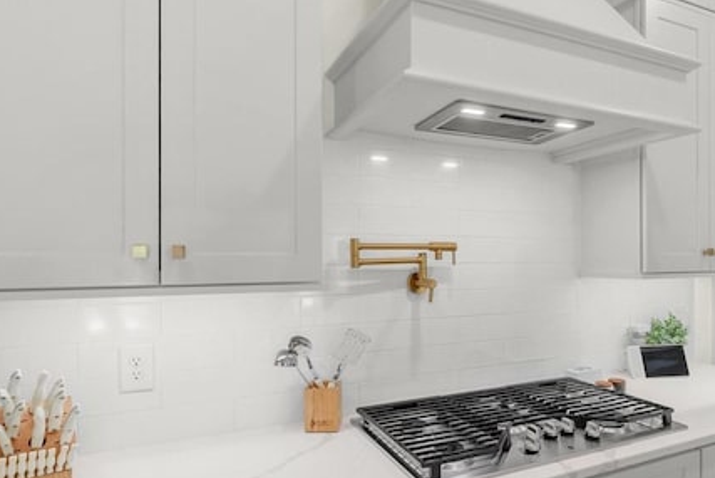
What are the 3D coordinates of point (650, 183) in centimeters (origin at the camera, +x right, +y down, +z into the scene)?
(114, -21, 190)

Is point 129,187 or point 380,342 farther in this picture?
point 380,342

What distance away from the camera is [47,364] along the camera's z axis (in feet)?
4.85

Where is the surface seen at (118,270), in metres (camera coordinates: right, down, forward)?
(-0.54, 0.08, 1.22)

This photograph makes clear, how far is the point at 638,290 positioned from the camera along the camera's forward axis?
2.31 meters

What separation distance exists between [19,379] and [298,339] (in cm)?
71

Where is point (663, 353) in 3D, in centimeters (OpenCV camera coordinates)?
(139, 52, 217)

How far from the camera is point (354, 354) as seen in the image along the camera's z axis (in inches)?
70.1

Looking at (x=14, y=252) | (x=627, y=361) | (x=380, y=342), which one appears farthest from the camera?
(x=627, y=361)

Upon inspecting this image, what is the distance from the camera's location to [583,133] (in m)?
1.75

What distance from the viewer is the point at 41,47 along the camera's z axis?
3.91 ft

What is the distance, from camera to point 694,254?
1976mm

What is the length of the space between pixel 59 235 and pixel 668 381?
2288 millimetres

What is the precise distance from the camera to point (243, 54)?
1.34 meters

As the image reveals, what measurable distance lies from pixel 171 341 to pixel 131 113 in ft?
2.28

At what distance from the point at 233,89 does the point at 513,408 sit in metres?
1.30

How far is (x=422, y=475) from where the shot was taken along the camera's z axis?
1.20 metres

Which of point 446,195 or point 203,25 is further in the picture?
point 446,195

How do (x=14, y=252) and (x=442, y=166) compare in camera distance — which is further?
(x=442, y=166)

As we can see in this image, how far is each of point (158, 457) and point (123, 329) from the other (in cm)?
38

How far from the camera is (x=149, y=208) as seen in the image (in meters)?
1.25

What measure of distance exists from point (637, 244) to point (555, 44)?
35.8 inches

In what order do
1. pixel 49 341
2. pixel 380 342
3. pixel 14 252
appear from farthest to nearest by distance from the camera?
pixel 380 342, pixel 49 341, pixel 14 252
